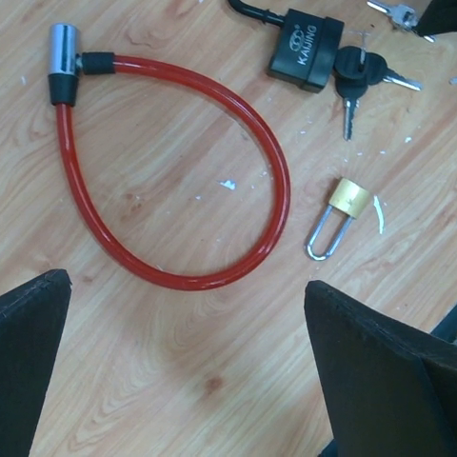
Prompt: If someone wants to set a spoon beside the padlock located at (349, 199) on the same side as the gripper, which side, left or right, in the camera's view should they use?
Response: left

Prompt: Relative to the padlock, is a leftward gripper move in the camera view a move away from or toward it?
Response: away from

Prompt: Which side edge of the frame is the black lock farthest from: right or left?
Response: left

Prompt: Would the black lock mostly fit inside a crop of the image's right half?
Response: yes

